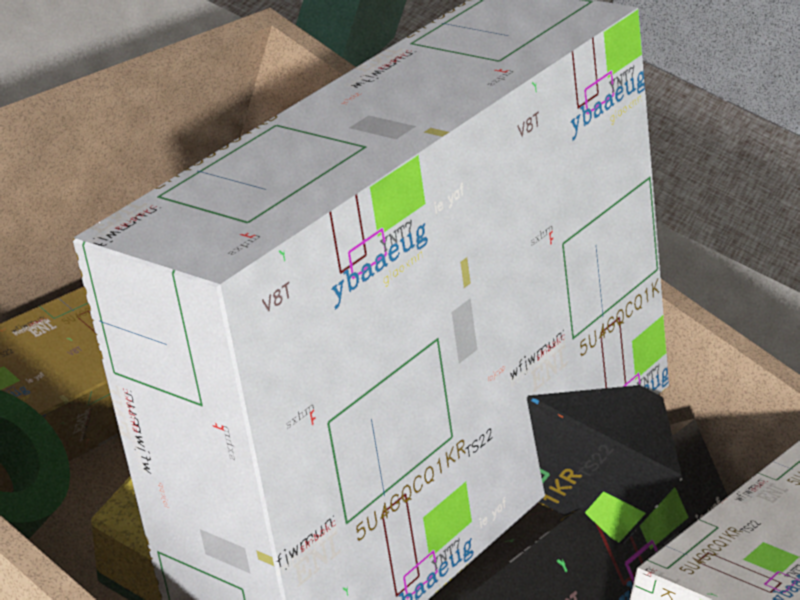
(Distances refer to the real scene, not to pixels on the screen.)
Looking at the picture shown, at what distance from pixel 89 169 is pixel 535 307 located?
0.719 ft

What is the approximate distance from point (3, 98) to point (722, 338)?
38.2 centimetres

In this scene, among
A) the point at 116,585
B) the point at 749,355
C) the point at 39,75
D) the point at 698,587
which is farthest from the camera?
the point at 39,75

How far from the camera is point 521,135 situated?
62.6cm

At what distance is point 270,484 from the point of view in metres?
0.572

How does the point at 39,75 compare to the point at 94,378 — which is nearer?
the point at 94,378

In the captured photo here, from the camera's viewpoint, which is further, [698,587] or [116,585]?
[116,585]

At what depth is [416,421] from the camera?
2.030 feet

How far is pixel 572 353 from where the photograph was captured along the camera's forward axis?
2.225 ft

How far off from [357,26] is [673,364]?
1.426 m

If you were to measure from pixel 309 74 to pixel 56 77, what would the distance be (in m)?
0.195

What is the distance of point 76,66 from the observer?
988 mm

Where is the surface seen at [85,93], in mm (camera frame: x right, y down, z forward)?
(-118, -78, 758)

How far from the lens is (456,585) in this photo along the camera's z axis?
2.165 feet

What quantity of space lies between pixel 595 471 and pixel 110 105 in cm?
24.0

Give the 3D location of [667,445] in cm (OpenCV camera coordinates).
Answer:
(9.2, 5.0, 69.4)

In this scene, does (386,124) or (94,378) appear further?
(94,378)

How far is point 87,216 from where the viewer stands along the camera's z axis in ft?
2.649

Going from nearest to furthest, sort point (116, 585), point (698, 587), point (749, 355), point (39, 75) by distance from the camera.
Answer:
point (698, 587) → point (116, 585) → point (749, 355) → point (39, 75)

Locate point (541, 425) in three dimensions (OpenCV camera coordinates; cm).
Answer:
(4.7, 4.2, 66.9)

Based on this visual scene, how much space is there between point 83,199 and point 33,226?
0.087ft

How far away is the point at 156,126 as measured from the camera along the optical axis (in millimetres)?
809

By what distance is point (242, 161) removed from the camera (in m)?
0.600
